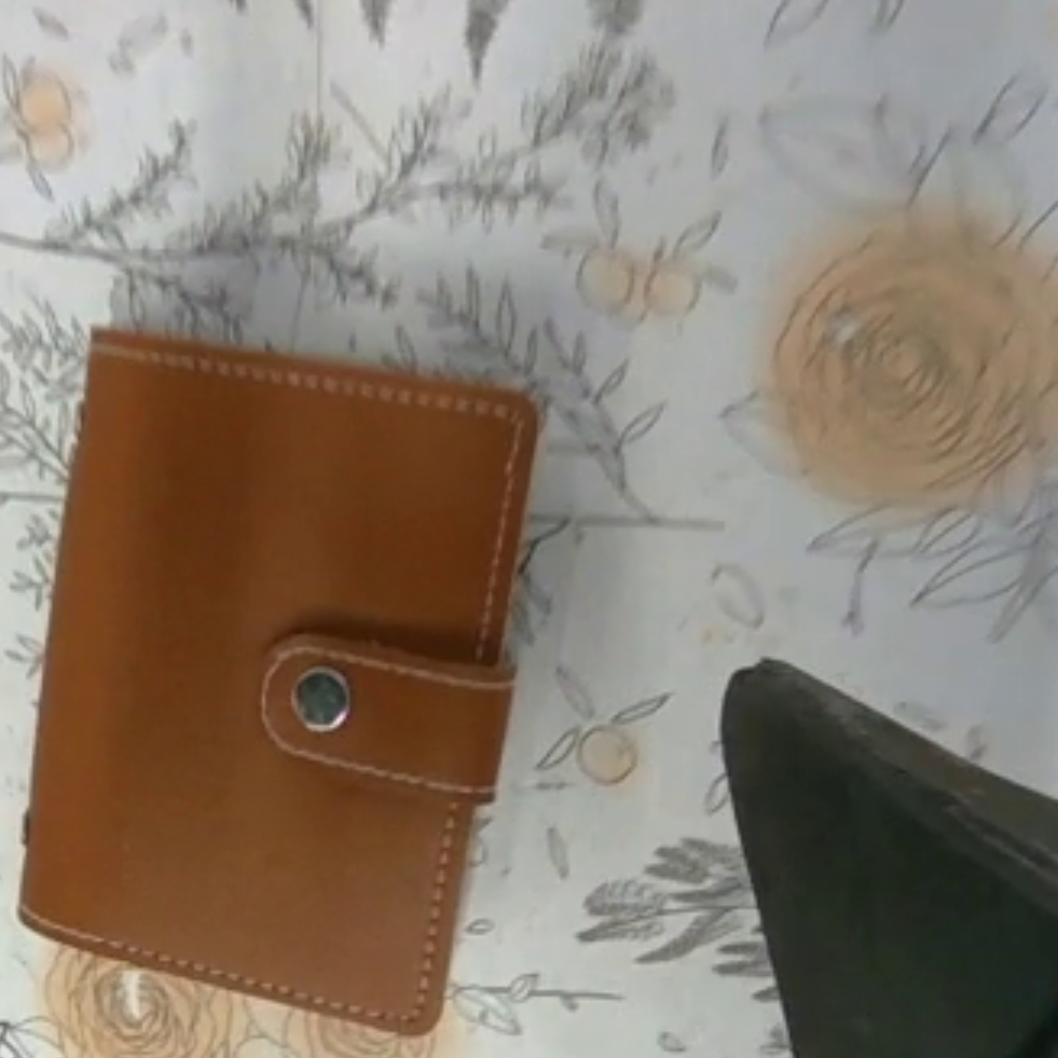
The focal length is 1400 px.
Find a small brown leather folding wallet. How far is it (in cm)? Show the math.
Location: (247, 671)
Endpoints: (229, 987), (324, 360)
Apparent size = sqrt((324 - 229)**2 + (987 - 360)**2) = 634 px
Actual size ~ 10.3 cm
Distance = focal length * actual size / apparent size = 1400 * 10.3 / 634 = 22.7 cm
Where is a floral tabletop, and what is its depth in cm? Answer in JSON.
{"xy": [1024, 24], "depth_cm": 20.5}
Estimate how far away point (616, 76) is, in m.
0.222
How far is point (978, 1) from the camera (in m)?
0.206
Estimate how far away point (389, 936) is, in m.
0.221
